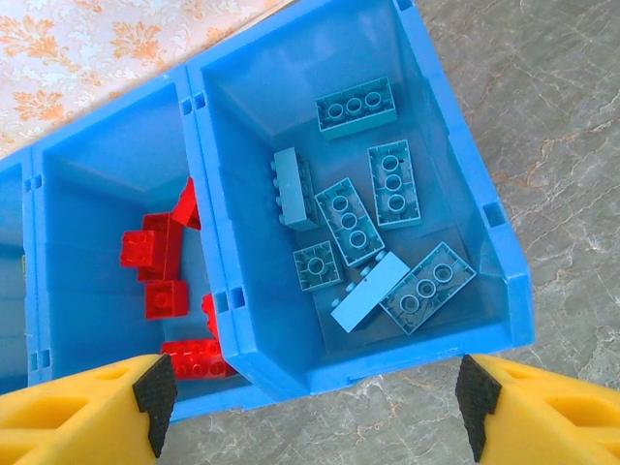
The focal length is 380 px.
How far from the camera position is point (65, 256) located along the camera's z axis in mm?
285

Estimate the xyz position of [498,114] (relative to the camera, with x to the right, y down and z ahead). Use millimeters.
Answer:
(145, -90, 296)

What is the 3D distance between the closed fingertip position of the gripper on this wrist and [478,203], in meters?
0.126

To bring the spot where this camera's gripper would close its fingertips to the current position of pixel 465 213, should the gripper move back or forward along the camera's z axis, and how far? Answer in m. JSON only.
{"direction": "forward", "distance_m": 0.133}

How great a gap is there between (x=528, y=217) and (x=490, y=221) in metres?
0.122

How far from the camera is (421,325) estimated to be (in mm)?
272

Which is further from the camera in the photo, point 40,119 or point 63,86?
point 40,119

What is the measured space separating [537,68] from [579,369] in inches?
8.78

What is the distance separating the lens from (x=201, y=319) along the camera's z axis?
34.2cm

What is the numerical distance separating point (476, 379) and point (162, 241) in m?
0.307

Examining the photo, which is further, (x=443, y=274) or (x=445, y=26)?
(x=445, y=26)

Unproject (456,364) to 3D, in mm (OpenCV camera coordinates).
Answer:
(103, 98, 272)

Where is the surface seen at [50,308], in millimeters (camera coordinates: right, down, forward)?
(-183, 55, 261)

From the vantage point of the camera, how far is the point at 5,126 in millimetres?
441

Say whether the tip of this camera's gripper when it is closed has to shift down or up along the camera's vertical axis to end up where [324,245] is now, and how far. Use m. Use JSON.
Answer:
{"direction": "up", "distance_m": 0.023}

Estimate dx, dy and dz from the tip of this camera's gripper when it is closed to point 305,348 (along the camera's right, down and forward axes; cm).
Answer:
(-0.6, 4.6, 16.6)

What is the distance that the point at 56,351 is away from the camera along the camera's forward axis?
25.5 cm

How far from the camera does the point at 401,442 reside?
27.4cm

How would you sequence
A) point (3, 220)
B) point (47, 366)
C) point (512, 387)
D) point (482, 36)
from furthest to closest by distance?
point (3, 220) → point (482, 36) → point (47, 366) → point (512, 387)

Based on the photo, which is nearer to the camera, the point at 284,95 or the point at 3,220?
the point at 284,95

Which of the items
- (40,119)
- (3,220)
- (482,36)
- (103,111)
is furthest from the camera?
(40,119)

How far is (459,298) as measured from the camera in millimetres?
271

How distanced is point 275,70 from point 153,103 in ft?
0.306

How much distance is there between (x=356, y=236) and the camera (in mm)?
293

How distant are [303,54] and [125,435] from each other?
0.850 ft

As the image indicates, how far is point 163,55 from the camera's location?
0.429 metres

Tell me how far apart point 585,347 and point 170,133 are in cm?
34.5
